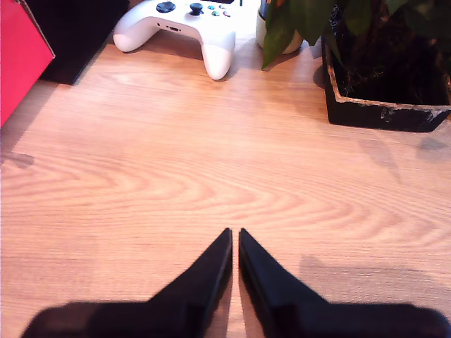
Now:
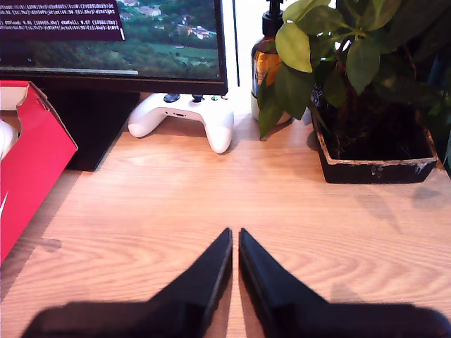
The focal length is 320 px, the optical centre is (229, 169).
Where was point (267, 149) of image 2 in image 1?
[269, 81]
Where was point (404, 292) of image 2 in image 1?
[396, 242]
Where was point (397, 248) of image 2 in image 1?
[394, 197]
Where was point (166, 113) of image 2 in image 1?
[158, 26]
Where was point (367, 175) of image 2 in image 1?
[375, 118]
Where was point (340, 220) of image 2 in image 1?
[338, 164]
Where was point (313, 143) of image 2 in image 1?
[320, 79]
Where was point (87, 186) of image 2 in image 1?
[64, 100]
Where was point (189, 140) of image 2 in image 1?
[183, 61]
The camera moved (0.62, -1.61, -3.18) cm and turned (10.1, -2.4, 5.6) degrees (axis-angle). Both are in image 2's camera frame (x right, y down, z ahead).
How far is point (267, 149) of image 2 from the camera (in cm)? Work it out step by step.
Match in image 1: (269, 81)
Lens distortion: small
Corrected for the turn = (269, 81) rotated by (-10.1, 2.4, -5.6) degrees = (275, 135)
Shift in y = 135 - 149 = -14 px
Pixels from centre = 135 - 169 = -34 px
Depth = (focal length × move down - pixels from centre × move ahead) / shift = (320 × (-1.61) - (-34) × (-3.18)) / (-14) = (-515.2 - 108.12) / (-14) = -623.32 / (-14) = 44.5 cm
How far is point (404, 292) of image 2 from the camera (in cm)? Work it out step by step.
Match in image 1: (396, 242)
Lens distortion: small
Corrected for the turn = (396, 242) rotated by (-10.1, 2.4, -5.6) degrees = (433, 288)
Shift in x = 433 - 404 = 29 px
Pixels from centre = 433 - 229 = 204 px
Depth = (focal length × move right - pixels from centre × move ahead) / shift = (320 × 0.62 - 204 × (-3.18)) / 29 = (198.4 - (-648.72)) / 29 = 847.12 / 29 = 29.2 cm
